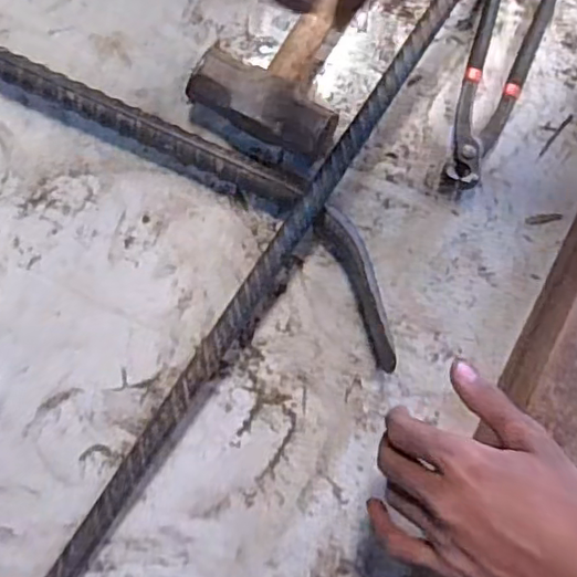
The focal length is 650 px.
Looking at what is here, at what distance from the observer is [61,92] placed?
50.9 centimetres

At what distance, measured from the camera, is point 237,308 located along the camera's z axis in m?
0.482

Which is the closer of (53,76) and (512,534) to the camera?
(512,534)

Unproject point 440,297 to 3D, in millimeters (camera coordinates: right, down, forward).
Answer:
(122, 5, 521)

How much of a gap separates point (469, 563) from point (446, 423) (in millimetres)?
152

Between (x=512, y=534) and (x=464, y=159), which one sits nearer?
(x=512, y=534)

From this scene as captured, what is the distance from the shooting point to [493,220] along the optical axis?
0.525 meters

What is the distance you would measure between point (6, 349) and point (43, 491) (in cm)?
10.6

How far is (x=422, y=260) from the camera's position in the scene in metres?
0.524

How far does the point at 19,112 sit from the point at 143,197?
0.128 metres

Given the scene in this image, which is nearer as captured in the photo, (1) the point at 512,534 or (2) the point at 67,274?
(1) the point at 512,534

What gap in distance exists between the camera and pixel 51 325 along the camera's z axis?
0.516 meters

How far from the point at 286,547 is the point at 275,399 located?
10.2cm

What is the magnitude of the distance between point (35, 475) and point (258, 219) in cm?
24.7

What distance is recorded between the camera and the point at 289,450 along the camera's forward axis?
51.0 centimetres

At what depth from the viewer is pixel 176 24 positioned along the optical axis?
544mm

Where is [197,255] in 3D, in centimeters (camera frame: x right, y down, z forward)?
(-7.3, -2.9, 52.5)

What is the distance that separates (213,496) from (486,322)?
0.245m

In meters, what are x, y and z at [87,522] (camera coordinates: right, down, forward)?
(-0.142, 0.161, 0.502)

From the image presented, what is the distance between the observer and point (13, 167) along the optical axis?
0.532 metres

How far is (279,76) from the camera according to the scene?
0.495m
